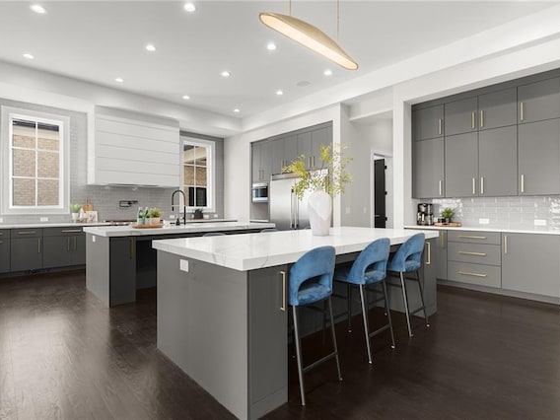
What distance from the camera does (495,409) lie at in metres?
1.86

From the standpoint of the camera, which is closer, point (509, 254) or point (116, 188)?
point (509, 254)

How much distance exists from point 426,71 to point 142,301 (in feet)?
15.9

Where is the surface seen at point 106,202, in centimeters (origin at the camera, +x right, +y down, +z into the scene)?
(-354, -15, 654)

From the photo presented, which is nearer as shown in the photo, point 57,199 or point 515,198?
point 515,198

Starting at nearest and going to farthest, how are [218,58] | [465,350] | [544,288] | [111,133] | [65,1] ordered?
[465,350]
[65,1]
[544,288]
[218,58]
[111,133]

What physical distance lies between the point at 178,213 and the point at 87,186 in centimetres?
199

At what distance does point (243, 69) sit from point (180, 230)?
273 cm

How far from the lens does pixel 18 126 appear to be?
5.66 meters

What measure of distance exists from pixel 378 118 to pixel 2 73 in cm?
611

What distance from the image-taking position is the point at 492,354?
8.44 feet

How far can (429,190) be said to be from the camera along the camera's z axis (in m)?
5.19

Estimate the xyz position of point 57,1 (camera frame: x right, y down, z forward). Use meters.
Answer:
(-2.32, -2.17, 3.31)

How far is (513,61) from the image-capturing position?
162 inches

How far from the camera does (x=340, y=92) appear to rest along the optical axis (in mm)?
5837

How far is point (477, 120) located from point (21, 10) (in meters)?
5.81

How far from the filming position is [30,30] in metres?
3.83

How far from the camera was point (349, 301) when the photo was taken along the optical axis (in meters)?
2.90

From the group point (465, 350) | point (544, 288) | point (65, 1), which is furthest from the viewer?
point (544, 288)

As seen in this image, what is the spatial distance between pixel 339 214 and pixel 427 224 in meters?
1.44

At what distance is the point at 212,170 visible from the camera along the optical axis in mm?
8524

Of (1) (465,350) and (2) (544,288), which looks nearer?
(1) (465,350)

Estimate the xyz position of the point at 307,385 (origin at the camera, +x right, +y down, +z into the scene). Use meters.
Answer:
(0.17, 1.10, 2.06)
